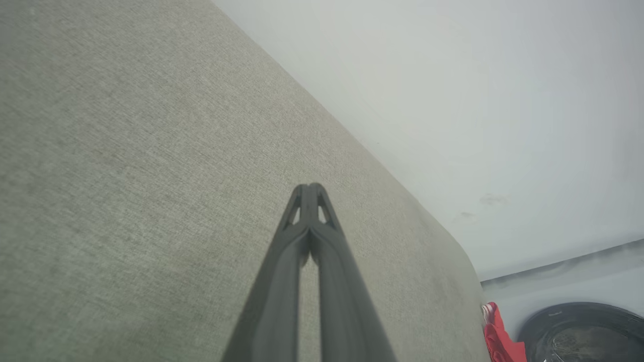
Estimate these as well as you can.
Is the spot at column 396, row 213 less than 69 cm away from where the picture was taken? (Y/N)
Y
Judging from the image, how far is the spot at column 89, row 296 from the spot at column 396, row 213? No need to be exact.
39 cm
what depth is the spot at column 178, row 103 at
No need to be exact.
21 cm
